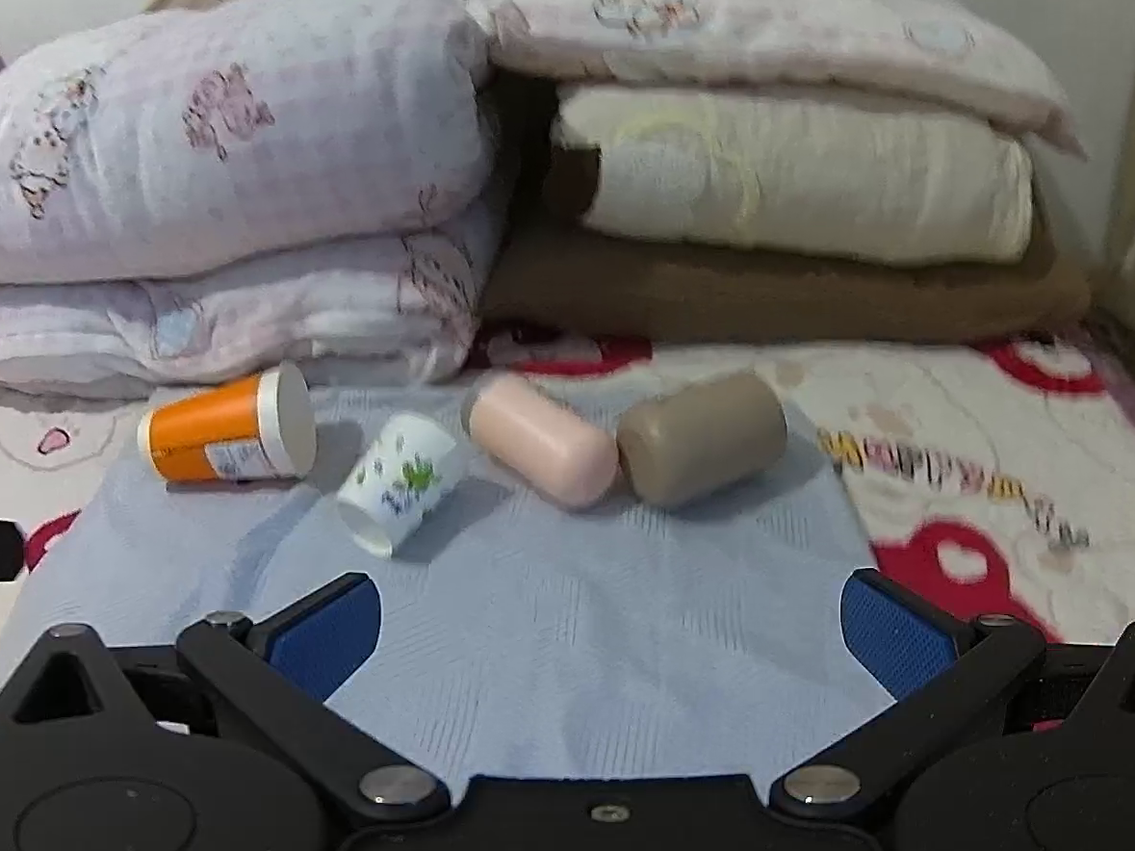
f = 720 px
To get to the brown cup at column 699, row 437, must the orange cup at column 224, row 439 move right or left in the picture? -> Right.
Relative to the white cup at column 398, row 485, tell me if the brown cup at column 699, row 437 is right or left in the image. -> Right.
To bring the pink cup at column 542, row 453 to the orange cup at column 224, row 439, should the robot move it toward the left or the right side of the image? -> Left.
